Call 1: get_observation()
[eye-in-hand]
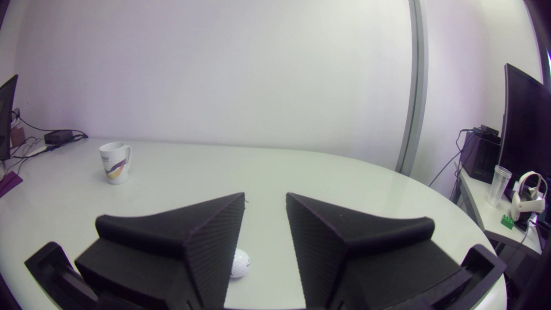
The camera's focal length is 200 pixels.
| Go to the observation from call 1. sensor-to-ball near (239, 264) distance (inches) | 8.6 |
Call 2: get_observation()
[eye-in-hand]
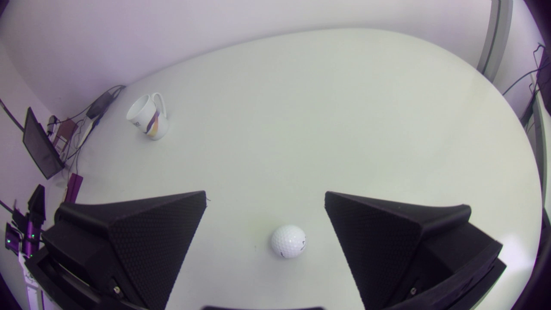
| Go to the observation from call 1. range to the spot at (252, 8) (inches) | 25.7 |
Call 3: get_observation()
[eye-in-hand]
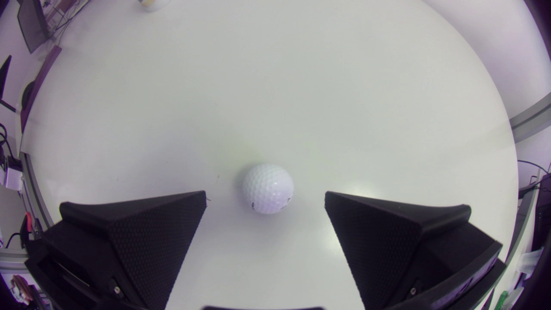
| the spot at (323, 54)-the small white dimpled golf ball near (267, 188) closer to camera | small white dimpled golf ball near (267, 188) |
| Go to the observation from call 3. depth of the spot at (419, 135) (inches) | 7.7 |
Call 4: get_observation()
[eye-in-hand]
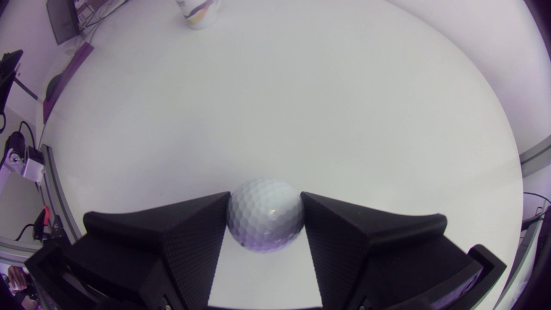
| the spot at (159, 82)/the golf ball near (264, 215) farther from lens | spot at (159, 82) |
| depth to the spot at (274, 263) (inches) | 7.5 |
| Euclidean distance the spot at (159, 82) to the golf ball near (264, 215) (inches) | 12.3 |
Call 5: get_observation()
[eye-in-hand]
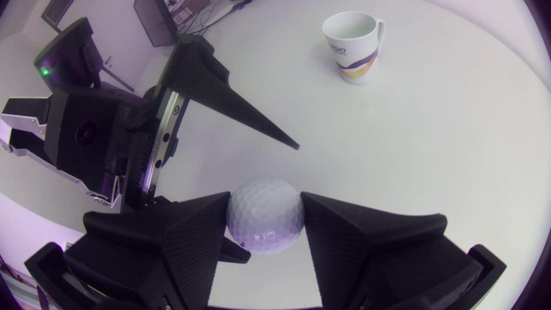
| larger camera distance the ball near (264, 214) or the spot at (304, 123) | spot at (304, 123) |
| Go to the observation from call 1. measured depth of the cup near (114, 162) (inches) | 15.5 |
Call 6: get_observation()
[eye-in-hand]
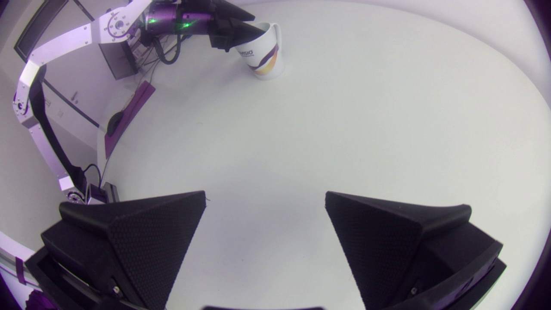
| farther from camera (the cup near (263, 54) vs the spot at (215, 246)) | cup near (263, 54) |
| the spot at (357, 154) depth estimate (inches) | 9.6 |
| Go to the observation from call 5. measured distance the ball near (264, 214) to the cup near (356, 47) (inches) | 9.1 |
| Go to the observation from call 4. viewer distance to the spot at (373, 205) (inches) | 8.0 |
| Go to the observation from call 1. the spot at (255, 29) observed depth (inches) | 26.9 |
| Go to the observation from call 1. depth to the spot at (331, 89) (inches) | 30.0 |
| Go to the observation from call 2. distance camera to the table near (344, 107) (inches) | 13.3 |
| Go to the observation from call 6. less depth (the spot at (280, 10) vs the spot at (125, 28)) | spot at (125, 28) |
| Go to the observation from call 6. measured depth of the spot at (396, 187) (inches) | 7.9 |
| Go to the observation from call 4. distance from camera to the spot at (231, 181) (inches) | 9.0 |
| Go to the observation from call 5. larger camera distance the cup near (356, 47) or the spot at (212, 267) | cup near (356, 47) |
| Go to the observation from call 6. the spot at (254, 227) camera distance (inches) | 9.9 |
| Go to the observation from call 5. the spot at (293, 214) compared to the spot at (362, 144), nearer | spot at (293, 214) |
